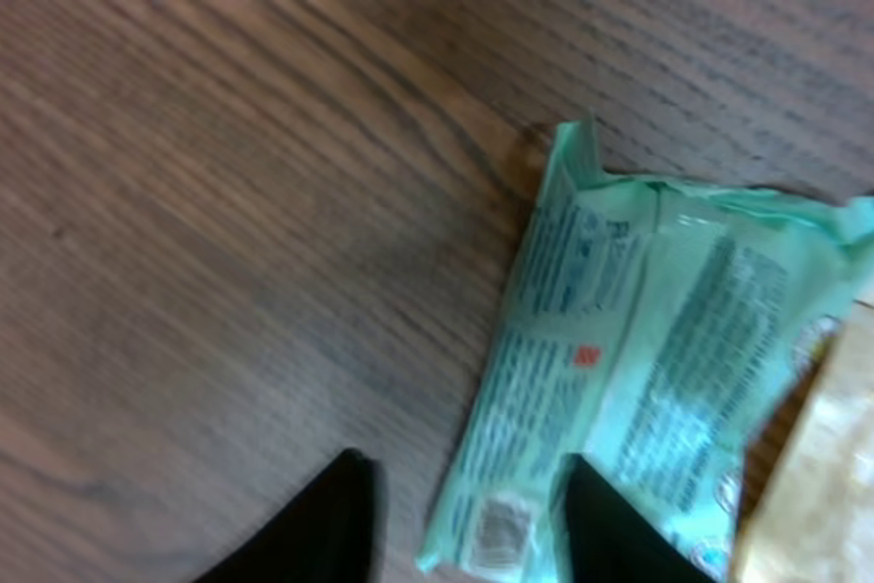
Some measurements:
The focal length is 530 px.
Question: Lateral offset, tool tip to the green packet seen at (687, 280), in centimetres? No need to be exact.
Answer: That's 5 centimetres right.

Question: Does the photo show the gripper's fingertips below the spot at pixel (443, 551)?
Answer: No.

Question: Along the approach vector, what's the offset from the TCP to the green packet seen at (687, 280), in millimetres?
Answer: The green packet seen at (687, 280): 32 millimetres.

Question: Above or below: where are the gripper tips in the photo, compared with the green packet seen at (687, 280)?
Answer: The gripper tips appear below the green packet seen at (687, 280) in the photo.

